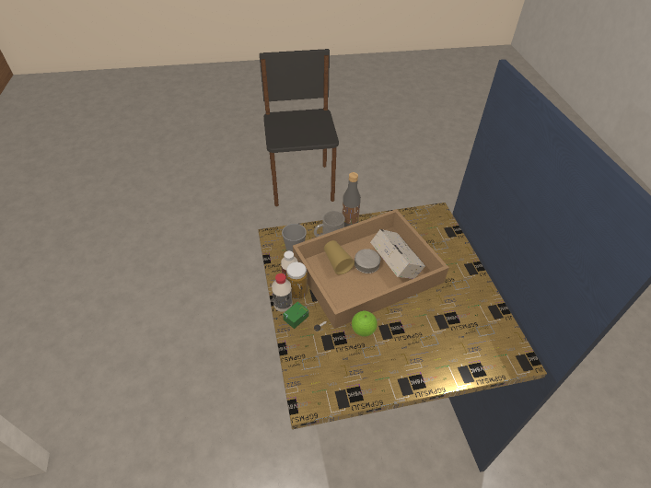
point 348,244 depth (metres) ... 1.58
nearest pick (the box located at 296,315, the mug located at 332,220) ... box
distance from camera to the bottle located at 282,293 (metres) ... 1.31
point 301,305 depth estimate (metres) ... 1.36
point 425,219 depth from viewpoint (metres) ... 1.67
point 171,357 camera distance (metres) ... 2.25
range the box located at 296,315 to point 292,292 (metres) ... 0.08
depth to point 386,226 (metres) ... 1.62
